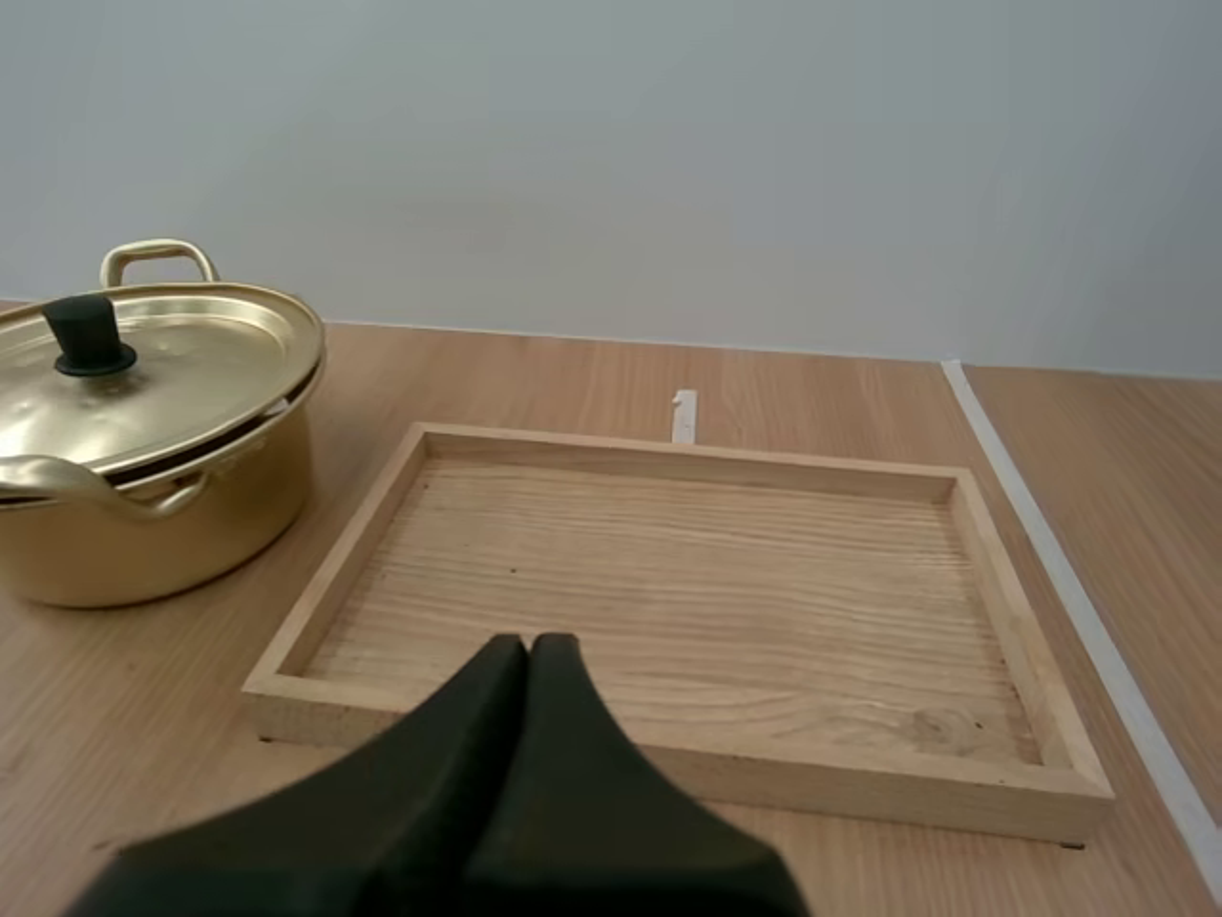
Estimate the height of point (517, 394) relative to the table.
about 0.000 metres
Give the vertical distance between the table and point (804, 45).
about 0.172 metres
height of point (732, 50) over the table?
about 0.169 metres
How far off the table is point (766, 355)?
about 0.000 metres
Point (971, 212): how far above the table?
about 0.093 metres
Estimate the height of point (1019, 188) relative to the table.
about 0.107 metres
